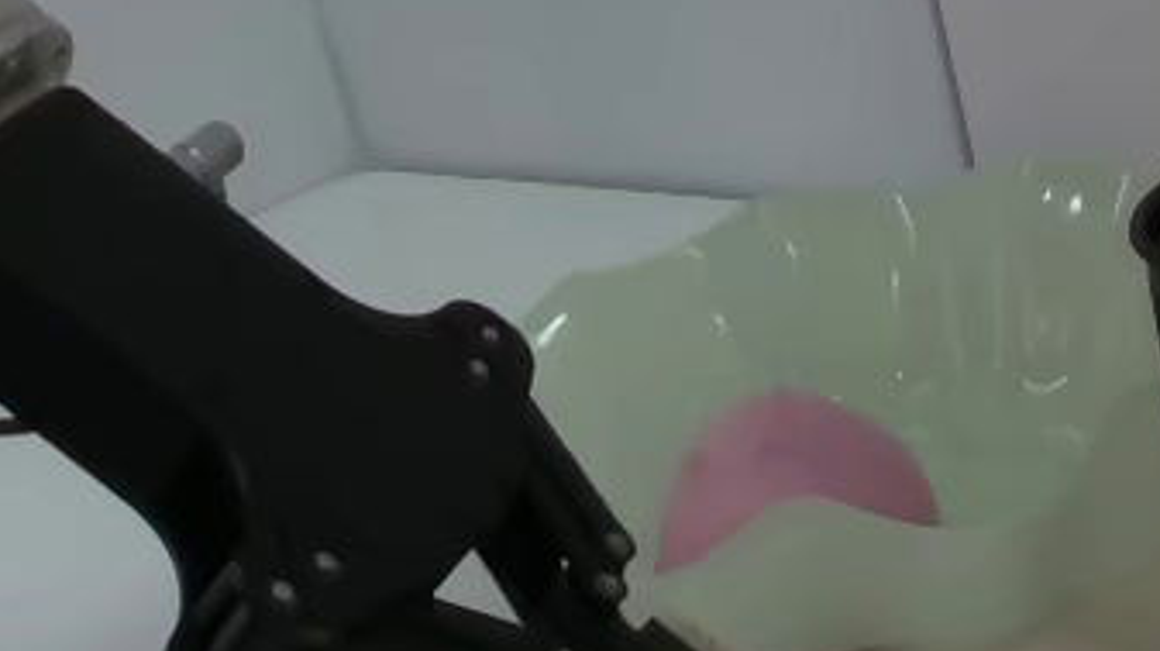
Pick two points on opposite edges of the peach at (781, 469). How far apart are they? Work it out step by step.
Physical span ≈ 5.8 cm
Edge pixels: (673, 489), (910, 447)
Span in the image = √((910 - 673)² + (489 - 447)²) = 241 px
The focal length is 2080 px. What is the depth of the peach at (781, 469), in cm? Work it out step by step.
Distance = focal length × physical span / span in the image = 2080 × 5.8 / 241 = 50.1 cm
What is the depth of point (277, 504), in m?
0.298
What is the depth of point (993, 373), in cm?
57.2
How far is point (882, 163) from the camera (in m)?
0.747
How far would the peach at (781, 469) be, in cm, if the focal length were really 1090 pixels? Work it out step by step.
Distance = focal length × physical span / span in the image = 1090 × 5.8 / 241 = 26.2 cm
